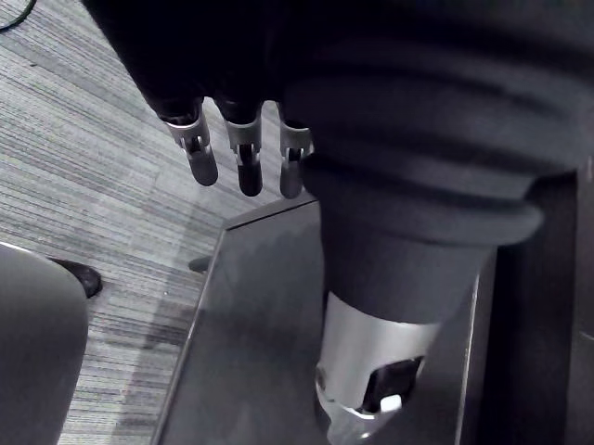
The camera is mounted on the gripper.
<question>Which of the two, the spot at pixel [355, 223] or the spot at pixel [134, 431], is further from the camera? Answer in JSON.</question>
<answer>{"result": "spot at pixel [134, 431]"}</answer>
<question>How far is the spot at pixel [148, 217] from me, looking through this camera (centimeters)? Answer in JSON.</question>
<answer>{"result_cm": 58.9}</answer>
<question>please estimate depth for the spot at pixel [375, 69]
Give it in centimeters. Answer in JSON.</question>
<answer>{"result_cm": 4.6}</answer>
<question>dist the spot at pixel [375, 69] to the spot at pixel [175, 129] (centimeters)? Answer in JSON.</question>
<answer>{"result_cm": 10.3}</answer>
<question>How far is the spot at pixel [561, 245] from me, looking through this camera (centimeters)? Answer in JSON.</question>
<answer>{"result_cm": 10.4}</answer>
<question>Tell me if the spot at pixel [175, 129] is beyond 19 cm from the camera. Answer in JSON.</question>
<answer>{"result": false}</answer>
